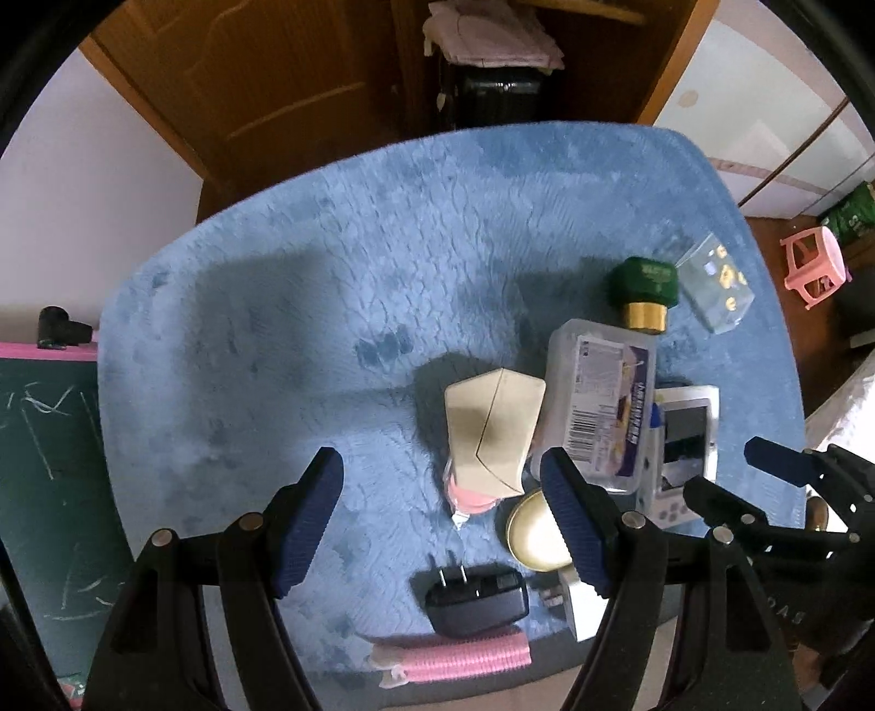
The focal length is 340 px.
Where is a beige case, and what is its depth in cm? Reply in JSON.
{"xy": [493, 408], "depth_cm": 14.9}
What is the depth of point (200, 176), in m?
0.893
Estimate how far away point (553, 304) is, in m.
0.193
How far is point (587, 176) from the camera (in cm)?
20.4
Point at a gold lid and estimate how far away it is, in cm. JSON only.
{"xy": [536, 544], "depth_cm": 16.1}
